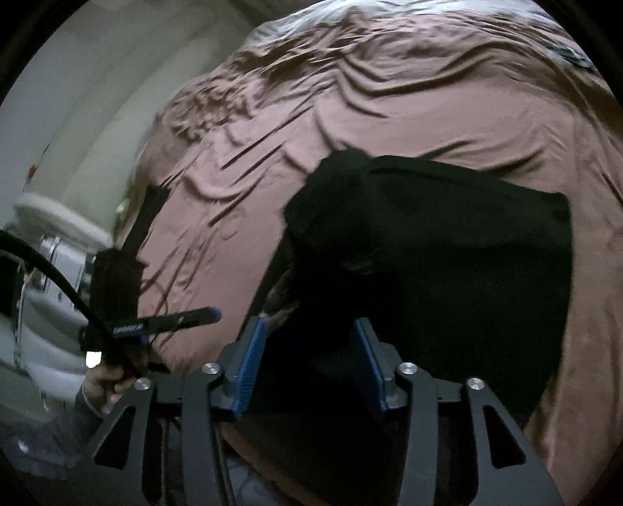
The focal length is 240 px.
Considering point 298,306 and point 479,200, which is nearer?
point 479,200

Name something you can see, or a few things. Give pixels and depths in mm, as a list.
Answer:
- garment (467, 249): 134 mm
- bedspread (389, 97): 264 mm

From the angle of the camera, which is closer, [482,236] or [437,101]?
[482,236]

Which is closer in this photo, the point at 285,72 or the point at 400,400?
the point at 400,400

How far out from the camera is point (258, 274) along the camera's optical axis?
27.0 cm

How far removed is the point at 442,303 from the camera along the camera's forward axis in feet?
0.441

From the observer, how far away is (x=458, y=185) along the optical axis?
6.12 inches

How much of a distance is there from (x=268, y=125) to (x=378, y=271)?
1.289 feet

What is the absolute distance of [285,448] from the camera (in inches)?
6.13

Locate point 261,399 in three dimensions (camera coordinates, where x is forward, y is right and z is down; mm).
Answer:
(185, -40, 113)

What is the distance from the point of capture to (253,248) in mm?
296

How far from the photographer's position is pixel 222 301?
279 millimetres

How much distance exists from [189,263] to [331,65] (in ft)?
1.527

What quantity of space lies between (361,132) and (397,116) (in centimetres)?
5.1

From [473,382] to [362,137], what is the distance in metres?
0.276

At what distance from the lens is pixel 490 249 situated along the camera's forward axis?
0.416ft

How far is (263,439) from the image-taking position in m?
0.169

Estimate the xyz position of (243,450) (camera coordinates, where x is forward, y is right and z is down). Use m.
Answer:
(0.174, -0.059, 0.168)
